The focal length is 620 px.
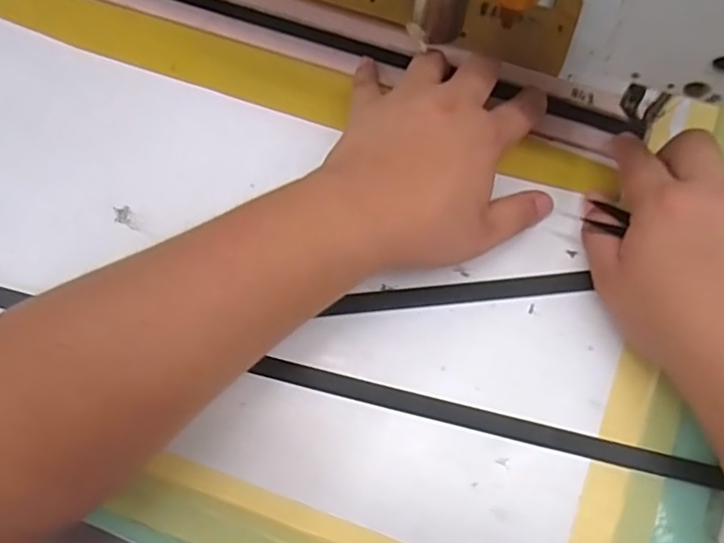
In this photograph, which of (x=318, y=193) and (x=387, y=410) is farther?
(x=387, y=410)

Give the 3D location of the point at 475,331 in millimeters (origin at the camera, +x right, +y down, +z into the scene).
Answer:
(68, 36, 368)

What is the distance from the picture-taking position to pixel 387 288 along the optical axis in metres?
0.376

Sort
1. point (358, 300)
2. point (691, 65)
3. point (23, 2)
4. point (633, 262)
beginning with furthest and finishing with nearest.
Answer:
point (23, 2)
point (358, 300)
point (633, 262)
point (691, 65)

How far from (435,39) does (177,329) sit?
8.57 inches

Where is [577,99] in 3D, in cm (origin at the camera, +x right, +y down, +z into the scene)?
(13.9, -11.0, 40.5)

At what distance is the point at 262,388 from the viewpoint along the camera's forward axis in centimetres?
35.5

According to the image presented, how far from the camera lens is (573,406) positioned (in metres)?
0.350

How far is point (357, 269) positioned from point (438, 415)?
0.350 feet

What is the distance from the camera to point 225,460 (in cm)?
33.9

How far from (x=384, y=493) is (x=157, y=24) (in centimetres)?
33.9

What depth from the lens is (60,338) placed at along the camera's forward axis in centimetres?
26.2

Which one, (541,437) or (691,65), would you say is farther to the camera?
(541,437)

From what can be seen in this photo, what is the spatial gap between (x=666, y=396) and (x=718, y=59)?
17.8 cm

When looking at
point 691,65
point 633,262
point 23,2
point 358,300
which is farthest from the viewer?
point 23,2

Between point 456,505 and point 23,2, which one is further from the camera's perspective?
point 23,2

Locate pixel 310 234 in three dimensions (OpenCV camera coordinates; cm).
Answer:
(-2.4, -1.7, 28.6)

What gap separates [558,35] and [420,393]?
25.5 centimetres

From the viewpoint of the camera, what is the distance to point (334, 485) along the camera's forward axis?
33.9 cm

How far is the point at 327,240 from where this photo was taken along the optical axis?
0.944 feet

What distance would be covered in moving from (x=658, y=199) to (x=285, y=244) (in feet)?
0.631

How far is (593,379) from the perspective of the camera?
0.355 m

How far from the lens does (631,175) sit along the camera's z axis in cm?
34.9
